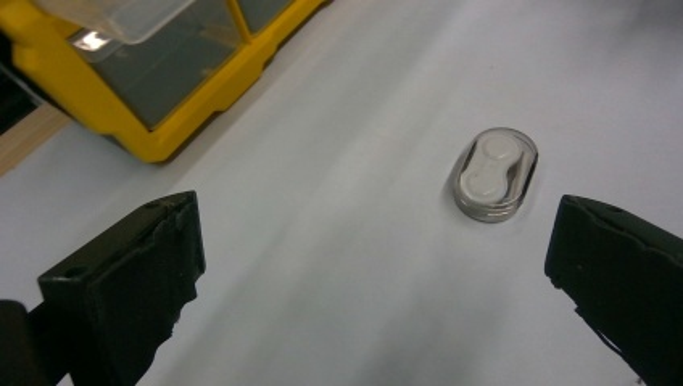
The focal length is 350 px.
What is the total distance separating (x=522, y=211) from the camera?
214 mm

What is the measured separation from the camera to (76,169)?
0.294 m

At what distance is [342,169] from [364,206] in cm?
3.5

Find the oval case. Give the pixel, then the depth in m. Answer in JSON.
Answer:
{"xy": [493, 174], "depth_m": 0.211}

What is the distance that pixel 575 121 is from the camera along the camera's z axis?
24.3 centimetres

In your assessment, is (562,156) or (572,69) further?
(572,69)

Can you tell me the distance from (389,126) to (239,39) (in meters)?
0.153

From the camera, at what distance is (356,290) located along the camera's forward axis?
0.670 ft

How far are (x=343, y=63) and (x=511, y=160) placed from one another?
172 mm

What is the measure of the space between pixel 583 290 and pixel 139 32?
0.629ft

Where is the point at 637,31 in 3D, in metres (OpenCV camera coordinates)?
(0.237, -0.130, 0.279)

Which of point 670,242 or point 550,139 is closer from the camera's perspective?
point 670,242

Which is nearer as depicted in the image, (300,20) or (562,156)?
(562,156)

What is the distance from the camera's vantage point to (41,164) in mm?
304

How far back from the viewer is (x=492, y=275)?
7.76 inches

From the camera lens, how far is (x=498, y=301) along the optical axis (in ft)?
0.622

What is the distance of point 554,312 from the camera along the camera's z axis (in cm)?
18.2

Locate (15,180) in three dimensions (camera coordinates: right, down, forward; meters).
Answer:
(-0.280, -0.011, 0.298)
